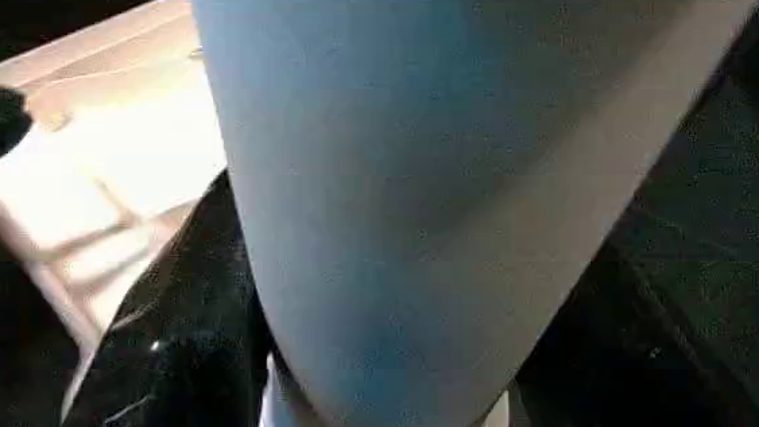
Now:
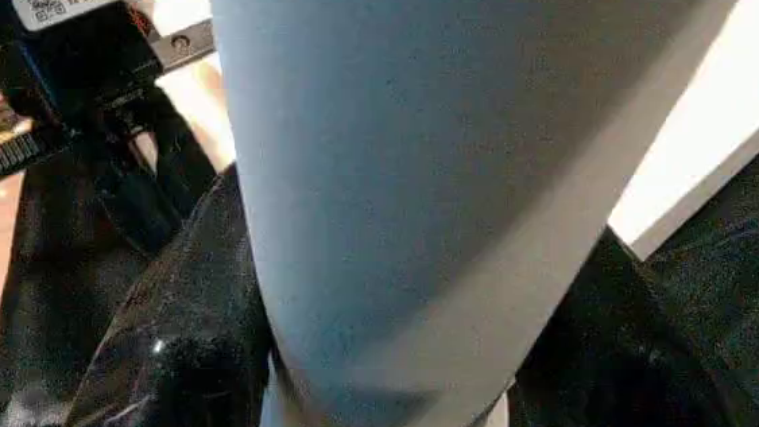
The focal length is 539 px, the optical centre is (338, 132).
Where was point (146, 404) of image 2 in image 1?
on the gripper
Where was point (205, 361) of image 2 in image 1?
on the gripper
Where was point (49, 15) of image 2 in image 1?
out of view
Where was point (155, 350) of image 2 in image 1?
on the gripper
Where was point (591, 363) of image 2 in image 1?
on the gripper
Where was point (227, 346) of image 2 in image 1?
on the gripper
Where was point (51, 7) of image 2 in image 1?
out of view
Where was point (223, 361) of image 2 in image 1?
on the gripper
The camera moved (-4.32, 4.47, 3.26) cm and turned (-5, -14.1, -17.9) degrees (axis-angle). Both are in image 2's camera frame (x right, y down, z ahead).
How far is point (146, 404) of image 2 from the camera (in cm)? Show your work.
Same point in image 1: it moves with the camera, so can't triangulate
Depth ~ 5.8 cm
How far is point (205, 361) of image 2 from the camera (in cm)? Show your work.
Same point in image 1: it moves with the camera, so can't triangulate
Depth ~ 6.3 cm
